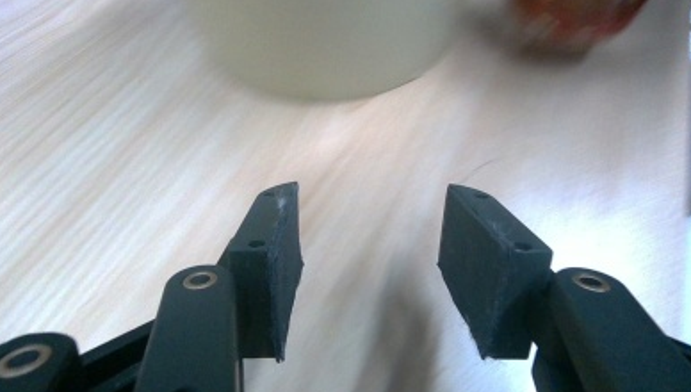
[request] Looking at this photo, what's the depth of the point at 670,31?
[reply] 0.182 metres
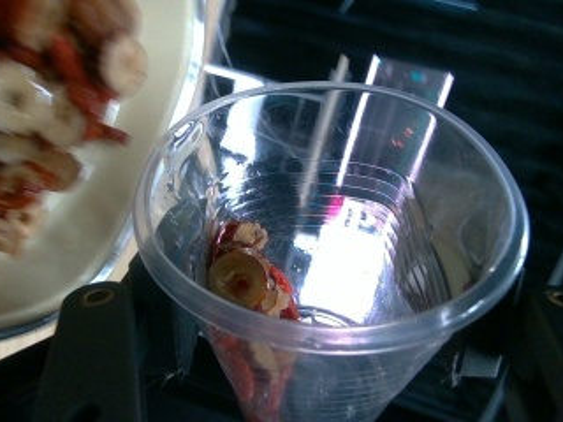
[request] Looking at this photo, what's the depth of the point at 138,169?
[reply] 0.157 metres
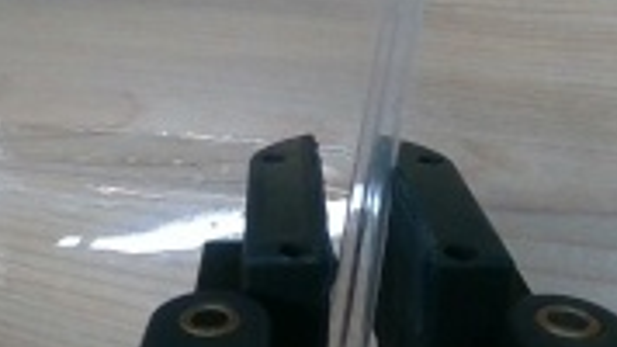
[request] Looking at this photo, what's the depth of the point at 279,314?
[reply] 0.078 metres
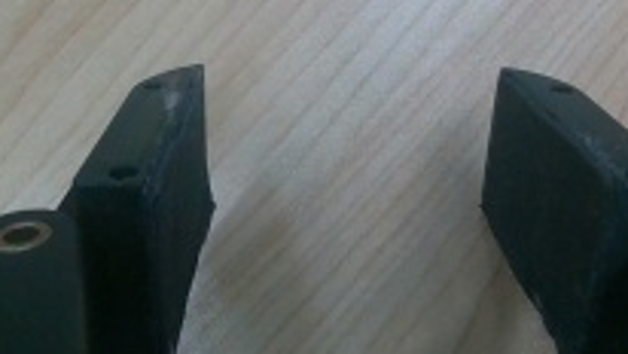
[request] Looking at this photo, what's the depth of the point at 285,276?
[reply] 0.111 metres
